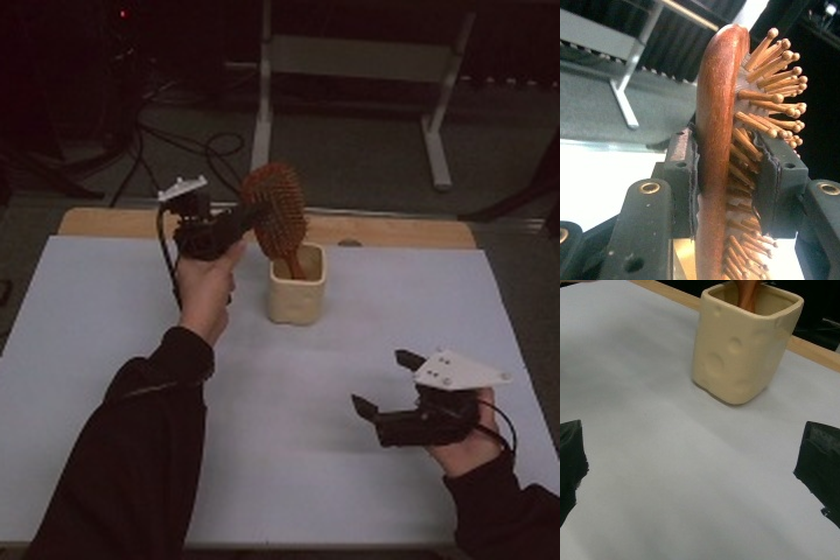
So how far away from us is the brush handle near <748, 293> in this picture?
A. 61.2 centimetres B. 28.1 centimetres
B.
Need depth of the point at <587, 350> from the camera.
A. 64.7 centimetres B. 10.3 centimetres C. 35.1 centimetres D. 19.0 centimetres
C.
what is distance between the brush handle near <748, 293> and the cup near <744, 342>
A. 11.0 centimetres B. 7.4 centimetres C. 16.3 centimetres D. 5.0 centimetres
B.
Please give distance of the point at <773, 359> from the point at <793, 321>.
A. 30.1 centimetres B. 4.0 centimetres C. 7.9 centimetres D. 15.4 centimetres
B.
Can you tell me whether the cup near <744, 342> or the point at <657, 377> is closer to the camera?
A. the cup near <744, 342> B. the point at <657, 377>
A.
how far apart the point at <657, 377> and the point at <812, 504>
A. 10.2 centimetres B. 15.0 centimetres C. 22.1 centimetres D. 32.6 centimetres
C.
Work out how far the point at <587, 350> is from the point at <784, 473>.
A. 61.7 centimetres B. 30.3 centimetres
B.
